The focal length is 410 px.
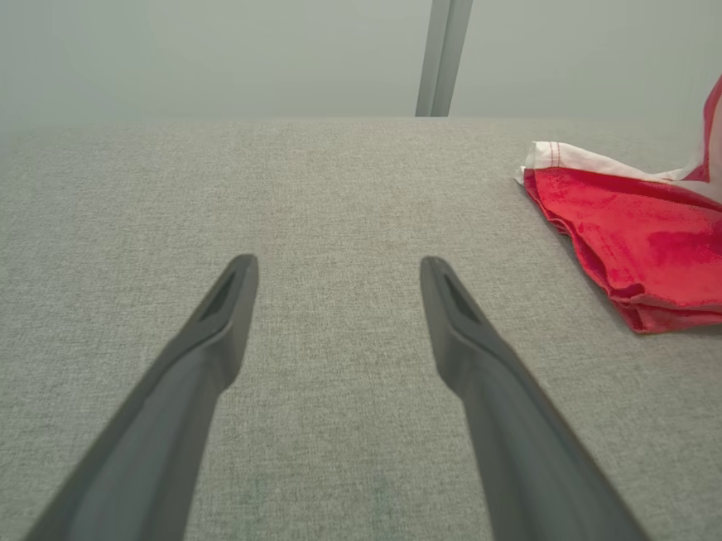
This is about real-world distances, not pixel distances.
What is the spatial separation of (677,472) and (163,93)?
769 mm

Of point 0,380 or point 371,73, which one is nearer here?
point 0,380

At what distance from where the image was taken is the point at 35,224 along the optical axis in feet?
0.801

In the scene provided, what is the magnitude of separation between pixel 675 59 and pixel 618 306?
0.843m

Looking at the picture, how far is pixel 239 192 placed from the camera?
0.284m

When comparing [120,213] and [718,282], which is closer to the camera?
[718,282]

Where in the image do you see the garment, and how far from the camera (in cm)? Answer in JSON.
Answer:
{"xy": [675, 243], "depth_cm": 24.8}

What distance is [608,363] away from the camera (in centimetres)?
20.7

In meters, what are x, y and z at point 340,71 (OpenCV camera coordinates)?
(-0.035, -0.347, 0.680)

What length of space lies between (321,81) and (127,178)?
486mm

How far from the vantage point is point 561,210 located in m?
0.276

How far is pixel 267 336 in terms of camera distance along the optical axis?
0.198 meters

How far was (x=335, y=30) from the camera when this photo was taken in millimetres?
636

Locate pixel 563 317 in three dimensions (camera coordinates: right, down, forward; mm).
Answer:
(107, 24, 224)

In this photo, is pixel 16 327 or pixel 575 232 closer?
pixel 16 327

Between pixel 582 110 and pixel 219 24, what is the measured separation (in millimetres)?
710

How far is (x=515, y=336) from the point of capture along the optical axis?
21.2cm

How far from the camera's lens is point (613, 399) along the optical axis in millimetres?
195
